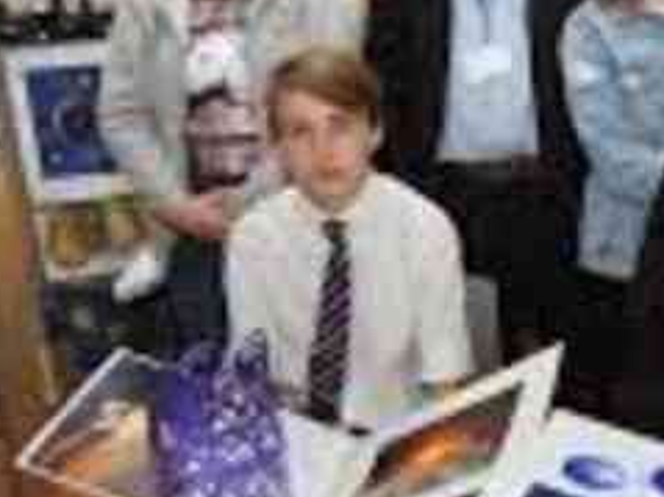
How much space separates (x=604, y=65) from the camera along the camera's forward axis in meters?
1.83

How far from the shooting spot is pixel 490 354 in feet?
7.41

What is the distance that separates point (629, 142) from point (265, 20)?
2.41ft

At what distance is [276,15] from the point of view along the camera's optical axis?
2.21 meters

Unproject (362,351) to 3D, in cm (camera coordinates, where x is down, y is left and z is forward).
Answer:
(15, -5, 184)

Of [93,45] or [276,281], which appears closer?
[276,281]

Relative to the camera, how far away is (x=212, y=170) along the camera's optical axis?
232 centimetres

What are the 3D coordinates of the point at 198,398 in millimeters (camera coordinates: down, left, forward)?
(91, 79, 778)

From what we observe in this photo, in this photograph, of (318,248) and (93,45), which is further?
(93,45)

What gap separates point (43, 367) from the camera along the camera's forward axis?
130 inches

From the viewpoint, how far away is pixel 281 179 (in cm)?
221

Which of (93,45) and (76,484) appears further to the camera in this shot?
(93,45)

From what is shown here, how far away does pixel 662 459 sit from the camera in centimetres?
104

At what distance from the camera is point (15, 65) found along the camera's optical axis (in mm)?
3108

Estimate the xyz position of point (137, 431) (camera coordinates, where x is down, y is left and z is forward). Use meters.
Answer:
(0.18, 0.19, 1.29)

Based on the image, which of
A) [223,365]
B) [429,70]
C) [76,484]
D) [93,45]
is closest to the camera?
[223,365]

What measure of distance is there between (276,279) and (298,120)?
24 centimetres

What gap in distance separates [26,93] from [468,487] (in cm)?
235

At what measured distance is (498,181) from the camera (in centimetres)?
208

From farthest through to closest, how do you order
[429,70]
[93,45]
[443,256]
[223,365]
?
[93,45], [429,70], [443,256], [223,365]

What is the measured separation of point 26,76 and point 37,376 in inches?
30.5

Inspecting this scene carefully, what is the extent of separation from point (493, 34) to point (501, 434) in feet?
3.77

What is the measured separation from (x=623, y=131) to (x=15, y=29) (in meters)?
1.81
